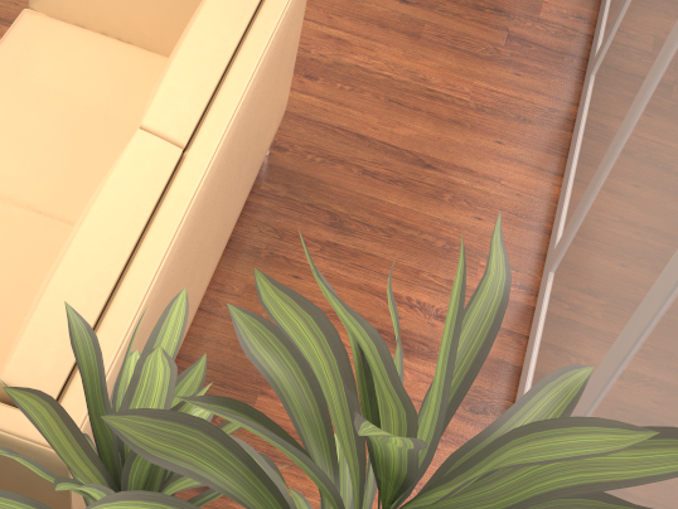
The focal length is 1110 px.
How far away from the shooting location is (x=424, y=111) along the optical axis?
4.20 metres

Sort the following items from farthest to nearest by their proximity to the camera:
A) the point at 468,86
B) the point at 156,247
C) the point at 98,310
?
the point at 468,86 > the point at 156,247 > the point at 98,310

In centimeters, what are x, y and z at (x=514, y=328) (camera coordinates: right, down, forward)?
(57, 24, 362)

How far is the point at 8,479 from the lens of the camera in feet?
7.49

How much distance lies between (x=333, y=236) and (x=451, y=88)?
36.1 inches

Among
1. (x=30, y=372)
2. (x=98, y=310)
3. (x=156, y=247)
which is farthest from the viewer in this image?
(x=156, y=247)

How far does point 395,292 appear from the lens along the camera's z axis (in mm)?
3622

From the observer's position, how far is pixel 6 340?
109 inches

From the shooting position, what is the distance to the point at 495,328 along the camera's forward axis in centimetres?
117

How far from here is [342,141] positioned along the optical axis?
402cm

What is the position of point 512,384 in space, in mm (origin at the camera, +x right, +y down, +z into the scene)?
(538, 407, 3472)

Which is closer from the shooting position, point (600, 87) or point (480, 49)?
point (600, 87)

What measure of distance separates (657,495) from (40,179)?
6.52 feet

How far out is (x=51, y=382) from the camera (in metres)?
2.23

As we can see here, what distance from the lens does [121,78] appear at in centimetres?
343

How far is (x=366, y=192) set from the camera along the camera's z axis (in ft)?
12.7

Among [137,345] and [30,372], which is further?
[137,345]

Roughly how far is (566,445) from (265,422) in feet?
0.97

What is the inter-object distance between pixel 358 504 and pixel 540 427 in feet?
0.81

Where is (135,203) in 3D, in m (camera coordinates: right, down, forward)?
(-0.47, -0.12, 2.57)

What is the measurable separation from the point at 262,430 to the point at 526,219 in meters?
3.01

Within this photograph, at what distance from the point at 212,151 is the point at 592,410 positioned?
1.10 m

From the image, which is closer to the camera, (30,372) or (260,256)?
(30,372)
